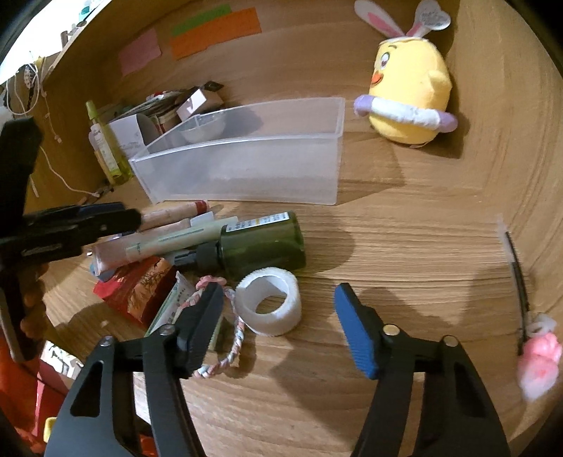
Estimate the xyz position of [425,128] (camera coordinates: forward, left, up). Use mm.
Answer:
(195, -179, 127)

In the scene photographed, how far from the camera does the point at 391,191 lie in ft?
0.66

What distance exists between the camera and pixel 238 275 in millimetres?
140

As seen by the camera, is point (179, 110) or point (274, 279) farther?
point (179, 110)

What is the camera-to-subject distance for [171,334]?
0.07m

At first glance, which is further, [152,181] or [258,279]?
[152,181]

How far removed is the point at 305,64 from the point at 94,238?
0.42 m

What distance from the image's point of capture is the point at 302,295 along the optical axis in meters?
0.14

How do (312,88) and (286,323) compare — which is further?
(312,88)

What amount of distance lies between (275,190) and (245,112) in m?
0.18

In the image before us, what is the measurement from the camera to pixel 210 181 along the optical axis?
224 millimetres

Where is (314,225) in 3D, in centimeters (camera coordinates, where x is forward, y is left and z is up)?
(18.9, -3.3, 0.7)

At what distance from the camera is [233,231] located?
0.451ft

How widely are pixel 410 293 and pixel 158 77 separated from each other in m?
0.61

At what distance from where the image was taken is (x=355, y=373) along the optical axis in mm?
97

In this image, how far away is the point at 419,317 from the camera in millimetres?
110

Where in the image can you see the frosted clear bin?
(246,165)

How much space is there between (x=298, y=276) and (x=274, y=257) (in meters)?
0.03
